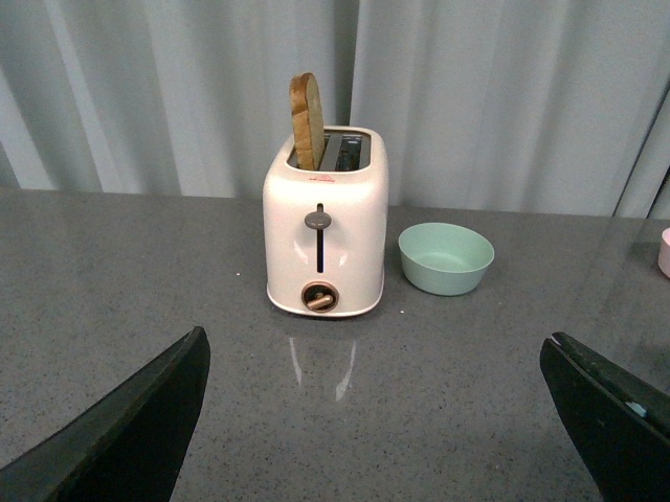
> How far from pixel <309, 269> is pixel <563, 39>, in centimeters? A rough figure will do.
49 centimeters
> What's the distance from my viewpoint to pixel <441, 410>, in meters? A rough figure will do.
0.37 meters
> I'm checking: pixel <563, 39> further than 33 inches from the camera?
no
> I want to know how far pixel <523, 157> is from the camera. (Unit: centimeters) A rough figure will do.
68 centimeters
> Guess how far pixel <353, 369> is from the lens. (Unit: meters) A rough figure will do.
0.41 meters
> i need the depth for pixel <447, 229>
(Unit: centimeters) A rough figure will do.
59 centimeters
